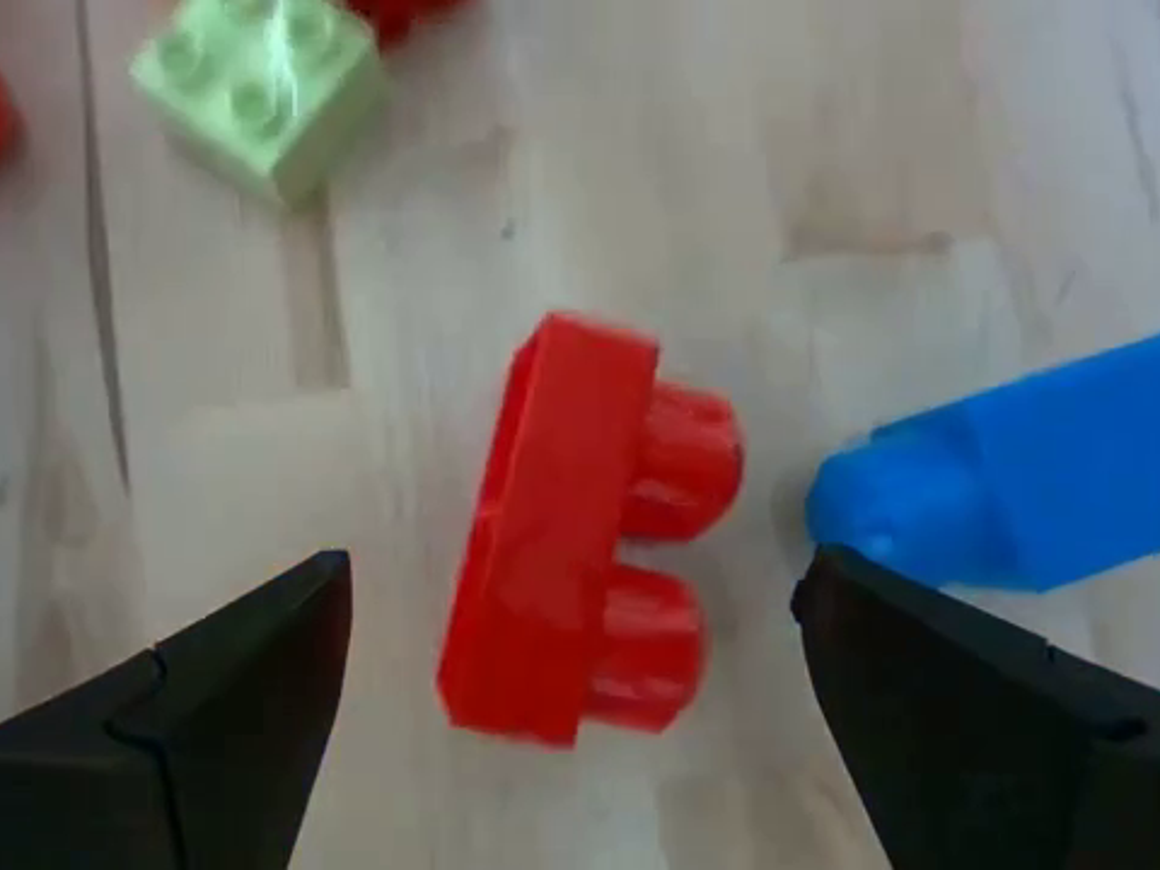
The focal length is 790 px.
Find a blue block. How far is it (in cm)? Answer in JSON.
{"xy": [1040, 457], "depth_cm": 11.9}
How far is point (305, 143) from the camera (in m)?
0.14
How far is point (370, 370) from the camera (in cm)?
14.9
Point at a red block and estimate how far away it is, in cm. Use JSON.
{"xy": [581, 535], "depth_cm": 11.5}
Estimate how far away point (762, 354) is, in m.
0.15
